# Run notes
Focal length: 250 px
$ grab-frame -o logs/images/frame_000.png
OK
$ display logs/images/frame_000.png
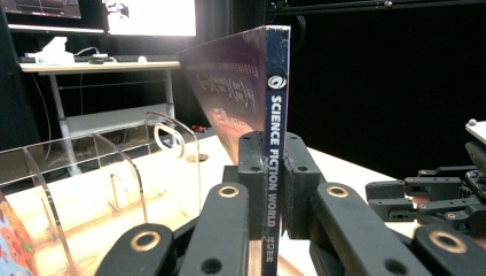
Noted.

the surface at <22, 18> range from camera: 132.5 centimetres
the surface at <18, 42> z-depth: 134.4 centimetres
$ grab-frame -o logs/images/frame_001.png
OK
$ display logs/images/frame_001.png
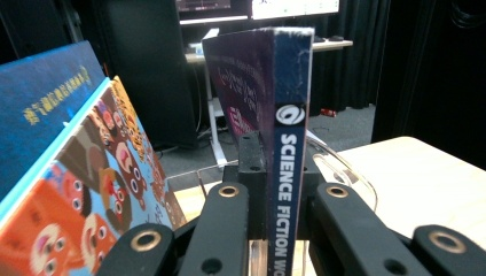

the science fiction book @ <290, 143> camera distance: 5.9 centimetres
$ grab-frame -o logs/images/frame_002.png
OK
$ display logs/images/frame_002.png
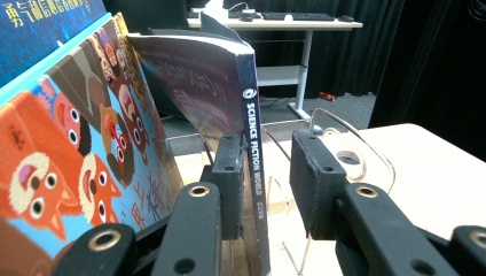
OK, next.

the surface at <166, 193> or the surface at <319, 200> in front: The surface at <319, 200>
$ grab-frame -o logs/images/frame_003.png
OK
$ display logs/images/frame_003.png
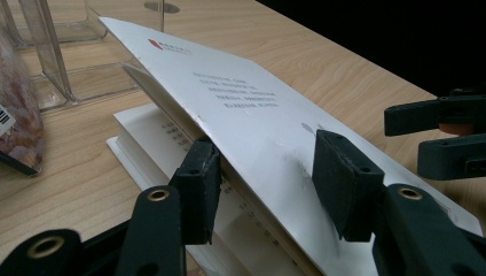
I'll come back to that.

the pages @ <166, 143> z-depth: 14.3 centimetres
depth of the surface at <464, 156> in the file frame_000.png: 105.3 centimetres
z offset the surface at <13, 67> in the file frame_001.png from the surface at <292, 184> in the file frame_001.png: 5.0 centimetres
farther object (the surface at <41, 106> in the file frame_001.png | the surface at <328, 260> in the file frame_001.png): The surface at <41, 106> in the file frame_001.png
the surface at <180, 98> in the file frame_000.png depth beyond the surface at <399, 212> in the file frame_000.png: 218.5 centimetres
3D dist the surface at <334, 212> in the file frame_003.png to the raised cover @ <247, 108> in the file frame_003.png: 7.1 centimetres
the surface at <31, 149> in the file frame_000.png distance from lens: 30.8 centimetres
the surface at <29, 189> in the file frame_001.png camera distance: 8.9 centimetres
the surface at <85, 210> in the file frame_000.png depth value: 38.8 centimetres
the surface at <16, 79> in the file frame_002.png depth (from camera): 7.8 centimetres
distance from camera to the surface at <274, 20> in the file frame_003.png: 49.6 centimetres
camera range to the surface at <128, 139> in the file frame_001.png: 21.6 centimetres
